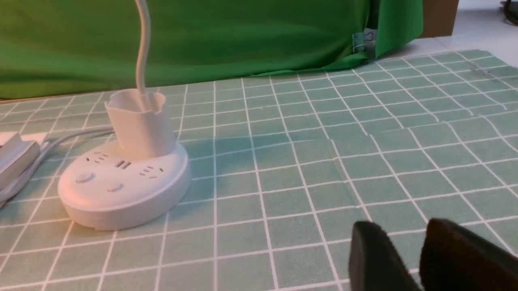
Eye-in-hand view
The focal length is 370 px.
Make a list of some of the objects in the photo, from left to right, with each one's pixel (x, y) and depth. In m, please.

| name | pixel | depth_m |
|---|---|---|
| green cloth | [47, 47] | 0.576 |
| round white power strip | [103, 188] | 0.360 |
| white power adapter | [131, 180] | 0.368 |

